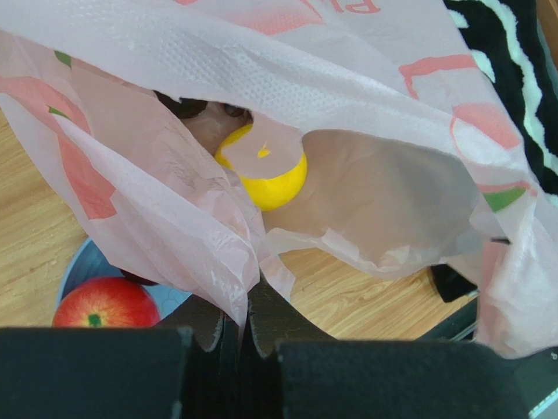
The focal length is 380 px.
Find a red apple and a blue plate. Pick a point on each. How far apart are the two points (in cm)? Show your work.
Red apple: pixel (109, 303), depth: about 26.5 cm
Blue plate: pixel (88, 266), depth: about 31.7 cm
Gap across the image: about 4.0 cm
Depth gap = 31.7 - 26.5 = 5.2 cm
Total distance = sqrt(gap across the image^2 + depth gap^2) = sqrt(4.0^2 + 5.2^2) = 6.6 cm
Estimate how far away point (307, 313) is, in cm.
38.3
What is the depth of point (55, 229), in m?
0.324
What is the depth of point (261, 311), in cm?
8.7
